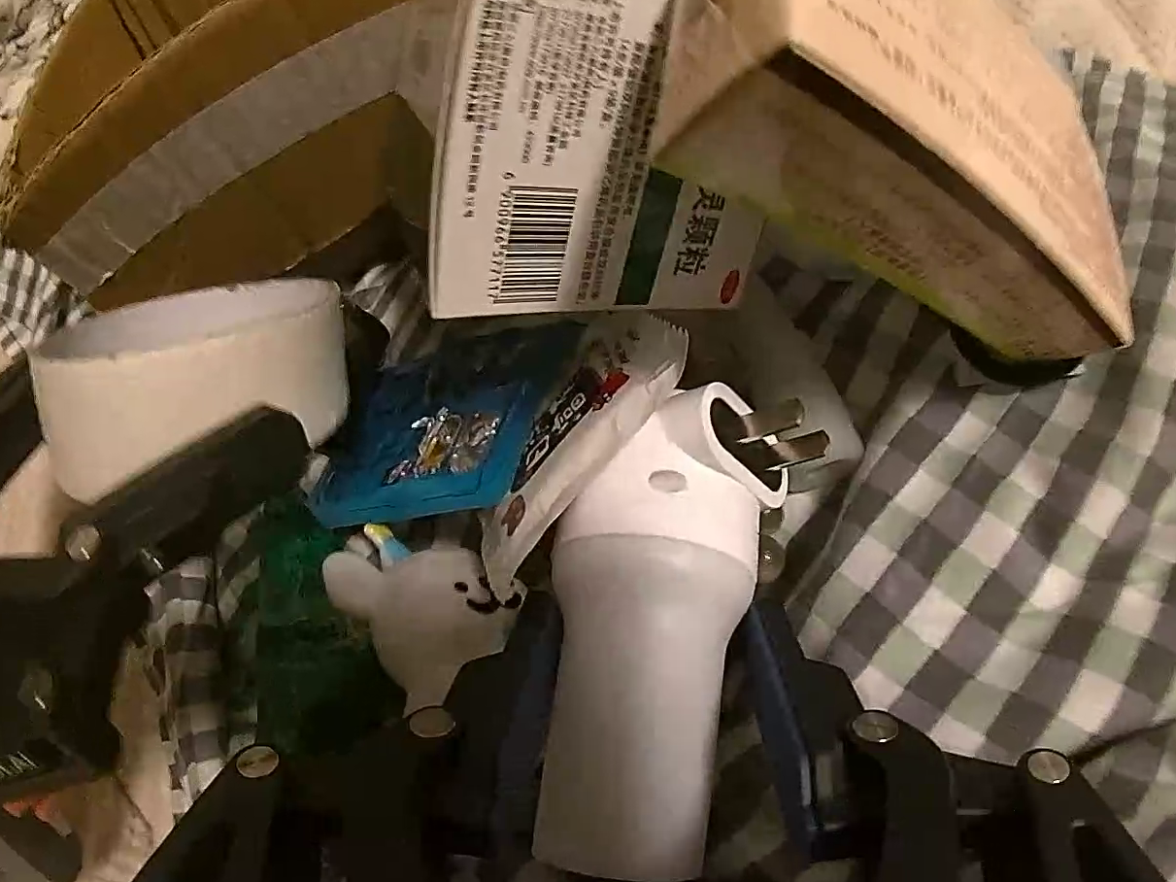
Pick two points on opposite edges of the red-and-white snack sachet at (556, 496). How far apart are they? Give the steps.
Actual size ≈ 7.1 cm
Edges: (501, 599), (654, 316)
Apparent size = sqrt((654 - 501)^2 + (599 - 316)^2) = 322 px
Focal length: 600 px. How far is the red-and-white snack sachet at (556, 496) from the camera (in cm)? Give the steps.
Depth = focal length * actual size / apparent size = 600 * 7.1 / 322 = 13.2 cm
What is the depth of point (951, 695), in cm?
9.2
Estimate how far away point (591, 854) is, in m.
0.09
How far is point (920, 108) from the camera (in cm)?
6.0
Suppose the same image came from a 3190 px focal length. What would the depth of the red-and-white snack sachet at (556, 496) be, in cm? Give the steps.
Depth = focal length * actual size / apparent size = 3190 * 7.1 / 322 = 70.3 cm
